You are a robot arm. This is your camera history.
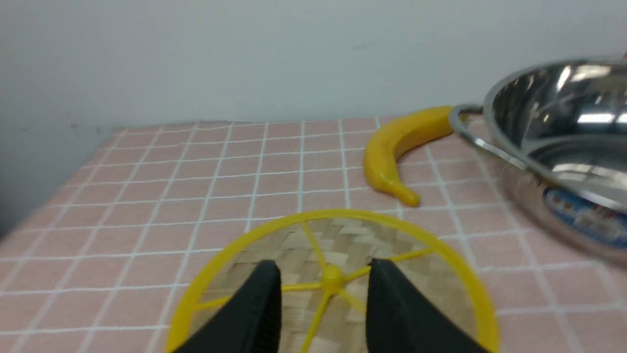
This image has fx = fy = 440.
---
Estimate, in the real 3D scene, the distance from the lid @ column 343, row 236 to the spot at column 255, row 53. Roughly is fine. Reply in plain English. Somewhere around 30 centimeters.
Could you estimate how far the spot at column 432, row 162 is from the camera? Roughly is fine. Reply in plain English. 46 centimeters or so.
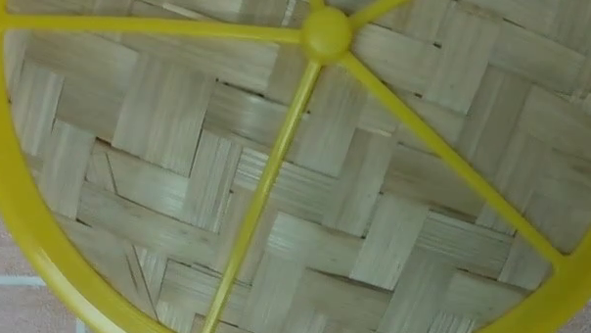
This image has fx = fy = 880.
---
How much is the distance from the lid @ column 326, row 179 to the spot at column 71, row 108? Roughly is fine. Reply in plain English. It comes to 7 centimeters.
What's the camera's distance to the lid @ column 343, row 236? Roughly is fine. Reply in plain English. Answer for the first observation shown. 33 centimeters.
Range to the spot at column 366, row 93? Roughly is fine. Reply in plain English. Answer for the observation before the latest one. Roughly 57 centimeters.
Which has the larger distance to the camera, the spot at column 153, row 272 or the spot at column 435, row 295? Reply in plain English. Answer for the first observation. The spot at column 153, row 272 is the more distant one.
